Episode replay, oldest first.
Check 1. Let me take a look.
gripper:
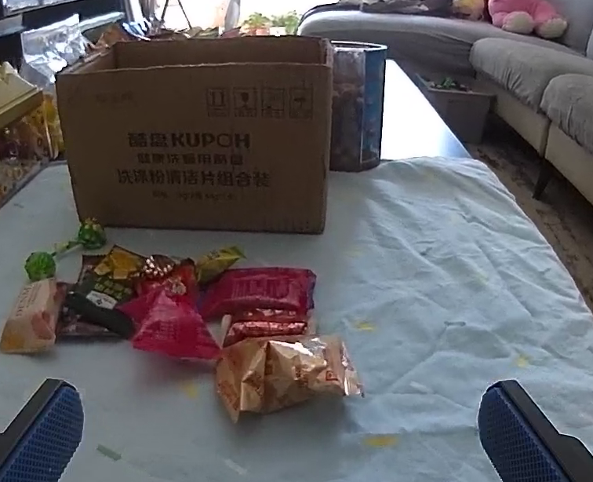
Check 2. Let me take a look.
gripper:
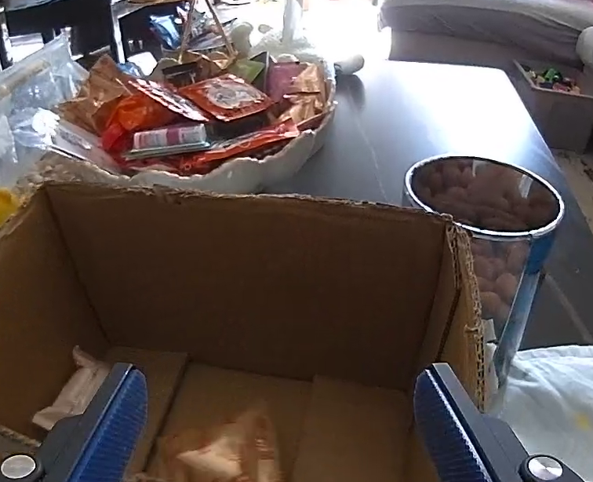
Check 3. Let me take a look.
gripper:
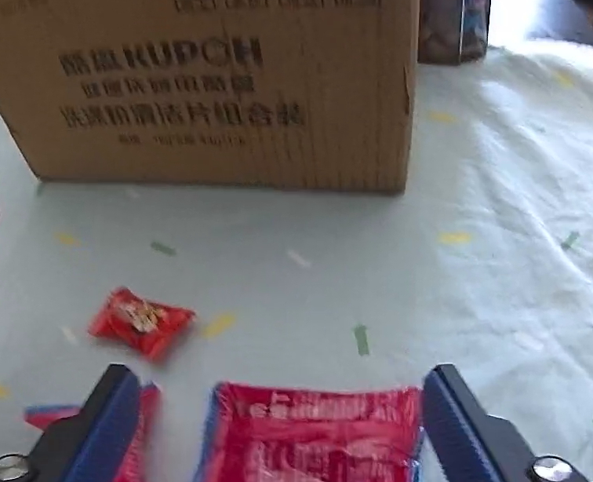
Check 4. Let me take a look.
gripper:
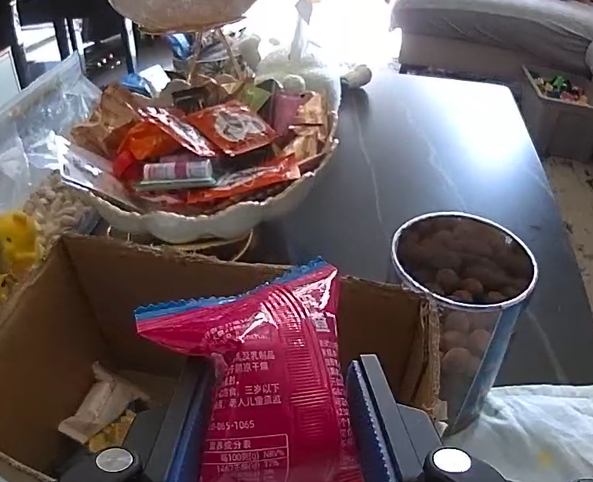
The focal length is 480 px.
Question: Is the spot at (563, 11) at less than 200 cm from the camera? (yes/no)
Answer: yes

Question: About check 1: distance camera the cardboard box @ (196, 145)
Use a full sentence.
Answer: The cardboard box @ (196, 145) appears at a camera distance of 37.9 cm.

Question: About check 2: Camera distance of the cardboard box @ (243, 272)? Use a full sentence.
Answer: The cardboard box @ (243, 272) has a depth from the camera of 26.1 cm.

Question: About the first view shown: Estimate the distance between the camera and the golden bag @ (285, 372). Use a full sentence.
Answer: The camera sees the golden bag @ (285, 372) at a depth of 23.8 cm.

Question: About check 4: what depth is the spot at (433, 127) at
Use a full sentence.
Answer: Measured from the camera, the spot at (433, 127) is 71.7 cm away.

